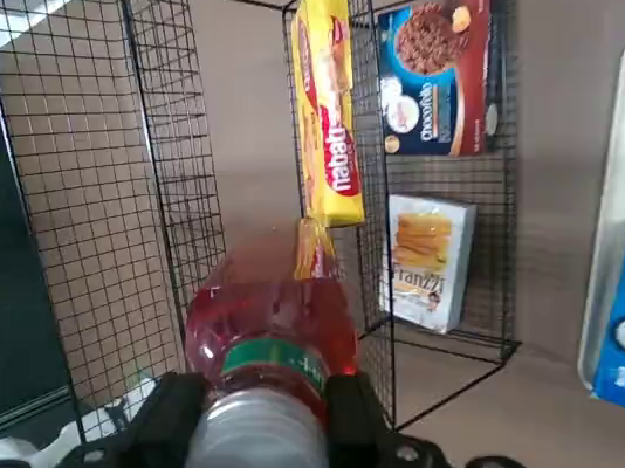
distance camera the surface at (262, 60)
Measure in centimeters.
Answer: roughly 71.6 cm
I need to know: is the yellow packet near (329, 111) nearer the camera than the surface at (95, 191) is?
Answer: yes
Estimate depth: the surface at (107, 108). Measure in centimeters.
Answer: roughly 103.6 cm
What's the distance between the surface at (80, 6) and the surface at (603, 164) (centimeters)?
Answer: roughly 109.1 cm
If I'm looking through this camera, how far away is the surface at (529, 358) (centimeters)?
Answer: roughly 55.0 cm
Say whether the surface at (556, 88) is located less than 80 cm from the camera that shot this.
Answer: yes
